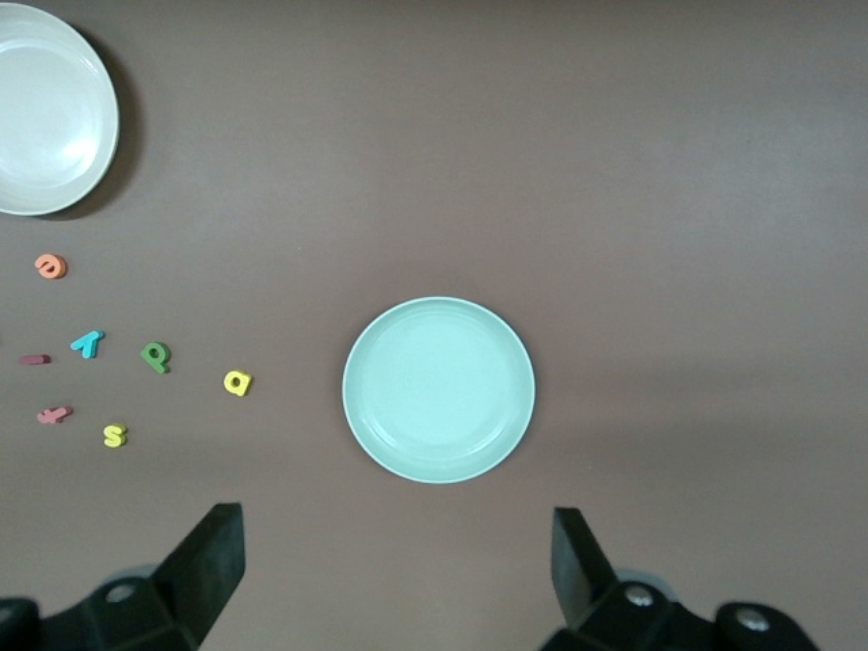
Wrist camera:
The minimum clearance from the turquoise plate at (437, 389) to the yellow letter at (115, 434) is 250 millimetres.
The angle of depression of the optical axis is 82 degrees.
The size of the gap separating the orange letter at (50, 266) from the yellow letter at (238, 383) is 201 millimetres.
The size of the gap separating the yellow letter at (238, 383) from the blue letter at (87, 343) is 139 millimetres.
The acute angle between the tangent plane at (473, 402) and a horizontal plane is 1 degree.
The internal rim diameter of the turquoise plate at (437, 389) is 187 millimetres.
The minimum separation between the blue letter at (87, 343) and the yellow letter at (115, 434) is 76 millimetres.
